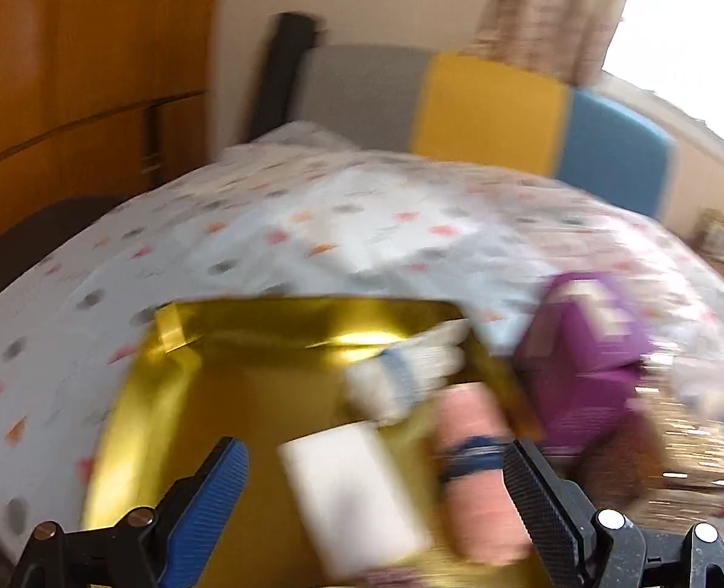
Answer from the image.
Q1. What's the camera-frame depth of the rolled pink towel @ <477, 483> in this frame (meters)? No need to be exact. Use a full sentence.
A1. From where the picture was taken, the rolled pink towel @ <477, 483> is about 0.20m away.

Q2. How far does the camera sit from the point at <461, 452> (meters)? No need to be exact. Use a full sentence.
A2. The point at <461, 452> is at a depth of 0.22m.

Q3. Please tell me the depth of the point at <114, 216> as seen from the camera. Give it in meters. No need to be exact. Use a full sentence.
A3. The z-distance from the camera to the point at <114, 216> is 0.57m.

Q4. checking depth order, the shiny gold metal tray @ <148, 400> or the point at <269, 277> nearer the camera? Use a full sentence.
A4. Of the shiny gold metal tray @ <148, 400> and the point at <269, 277>, the shallower in depth is the shiny gold metal tray @ <148, 400>.

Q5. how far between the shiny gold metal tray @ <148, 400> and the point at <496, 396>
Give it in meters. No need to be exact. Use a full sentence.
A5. The direct distance between the shiny gold metal tray @ <148, 400> and the point at <496, 396> works out to 0.28m.

